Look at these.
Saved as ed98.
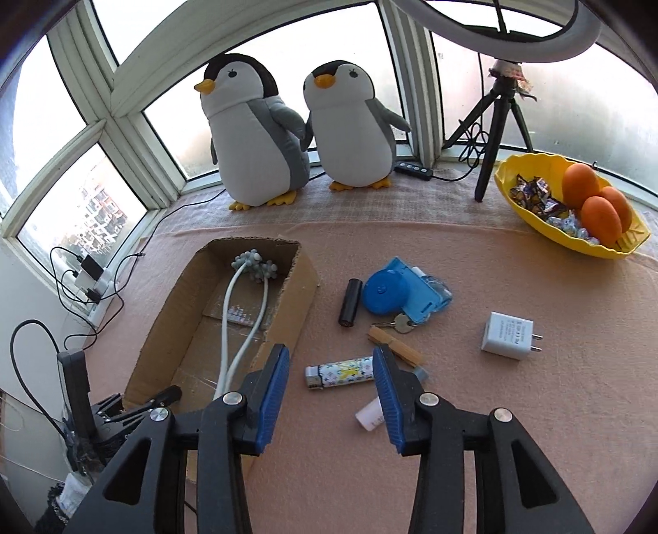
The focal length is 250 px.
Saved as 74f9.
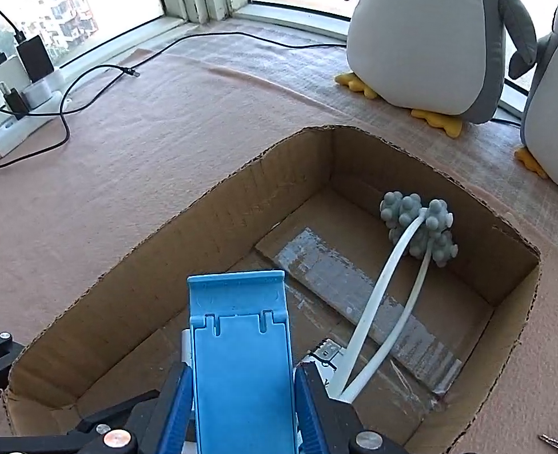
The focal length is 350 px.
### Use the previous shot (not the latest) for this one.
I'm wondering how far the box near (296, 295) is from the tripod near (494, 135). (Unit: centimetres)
Approx. 33.4 centimetres.

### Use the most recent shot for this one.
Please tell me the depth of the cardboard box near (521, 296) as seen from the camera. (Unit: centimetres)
Approx. 15.8 centimetres.

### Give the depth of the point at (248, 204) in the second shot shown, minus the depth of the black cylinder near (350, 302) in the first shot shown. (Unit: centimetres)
-4.3 centimetres.

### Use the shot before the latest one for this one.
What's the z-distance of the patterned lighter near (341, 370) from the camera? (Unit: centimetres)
Approx. 22.8 centimetres.

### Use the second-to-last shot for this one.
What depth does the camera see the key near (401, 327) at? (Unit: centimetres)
Approx. 24.5 centimetres.

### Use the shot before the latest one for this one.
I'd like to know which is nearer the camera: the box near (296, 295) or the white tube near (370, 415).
The white tube.

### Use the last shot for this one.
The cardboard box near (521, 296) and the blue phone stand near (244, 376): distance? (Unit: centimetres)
Approx. 15.4 centimetres.

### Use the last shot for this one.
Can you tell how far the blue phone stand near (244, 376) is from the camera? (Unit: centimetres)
Approx. 11.3 centimetres.

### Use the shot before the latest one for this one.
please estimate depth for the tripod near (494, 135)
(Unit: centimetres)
Approx. 24.8 centimetres.

